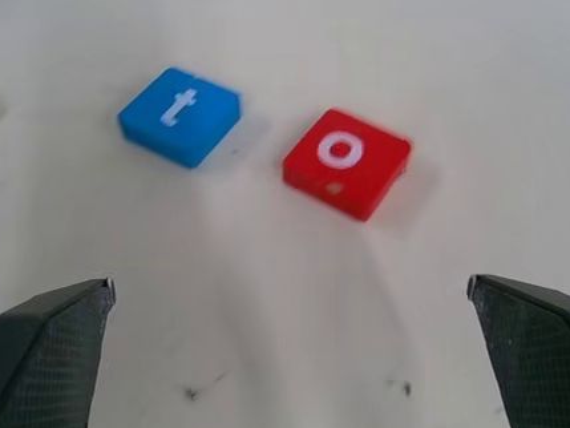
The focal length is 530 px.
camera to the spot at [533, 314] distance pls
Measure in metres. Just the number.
0.081
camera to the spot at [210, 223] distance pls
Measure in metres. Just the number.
0.168
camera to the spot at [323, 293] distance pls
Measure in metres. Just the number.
0.154
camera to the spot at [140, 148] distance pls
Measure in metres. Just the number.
0.186
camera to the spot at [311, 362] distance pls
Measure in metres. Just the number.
0.141
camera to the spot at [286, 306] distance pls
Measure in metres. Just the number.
0.152
